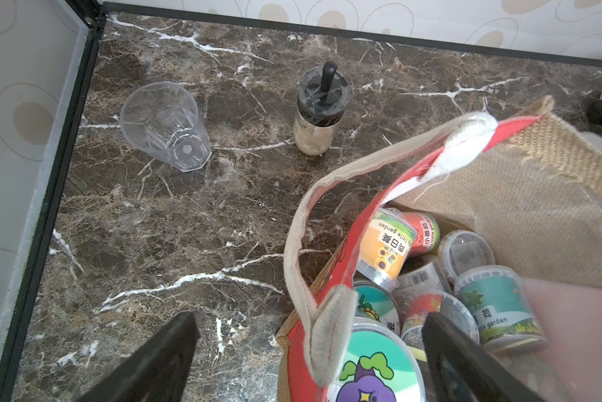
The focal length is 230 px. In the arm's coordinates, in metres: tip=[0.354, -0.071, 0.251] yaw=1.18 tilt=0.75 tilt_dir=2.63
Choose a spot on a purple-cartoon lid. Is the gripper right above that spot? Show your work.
Purple-cartoon lid: at (372, 375)
Spot straight below the gripper: (308, 321)
Offset right in the image ≈ 0.048 m
Offset up in the image ≈ -0.043 m
Image right, in the arm's axes = (cos(yaw), sin(yaw)) = (cos(1.18), sin(1.18)) = (0.381, 0.925)
Image up, in the arm's axes = (-sin(yaw), cos(yaw)) = (-0.925, 0.381)
Move = offset right × image right + offset up × image up = 0.048 × (0.381, 0.925) + (-0.043) × (-0.925, 0.381) = (0.058, 0.028) m
Goal = tip + move = (0.354, -0.071) + (0.058, 0.028) = (0.412, -0.043) m
Length of the move = √(0.058² + 0.028²) = 0.064 m
Lined up (within 0.02 m)? 0.064 ≥ 0.02, so no
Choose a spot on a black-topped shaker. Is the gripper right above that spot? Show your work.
Black-topped shaker: at (320, 107)
Spot straight below the gripper: (308, 321)
Offset right in the image ≈ 0.026 m
Offset up in the image ≈ 0.185 m
Image right, in the arm's axes = (cos(yaw), sin(yaw)) = (cos(1.18), sin(1.18)) = (0.381, 0.925)
Image up, in the arm's axes = (-sin(yaw), cos(yaw)) = (-0.925, 0.381)
Move = offset right × image right + offset up × image up = 0.026 × (0.381, 0.925) + 0.185 × (-0.925, 0.381) = (-0.161, 0.095) m
Goal = tip + move = (0.354, -0.071) + (-0.161, 0.095) = (0.193, 0.024) m
Length of the move = √((-0.161)² + 0.095²) = 0.187 m
Lined up (within 0.02 m)? 0.187 ≥ 0.02, so no
